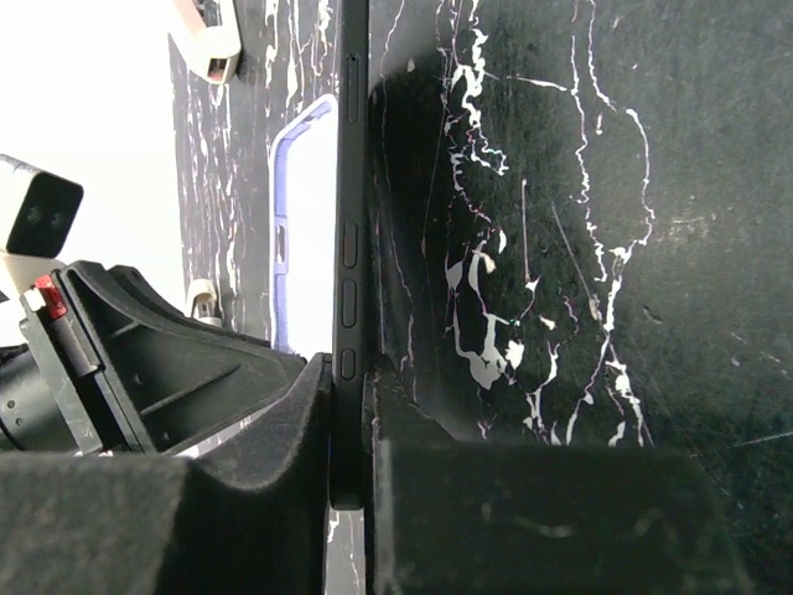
Operator: For the next grasp on the small white clip at (210, 44), shift left or shift right?
Robot: left
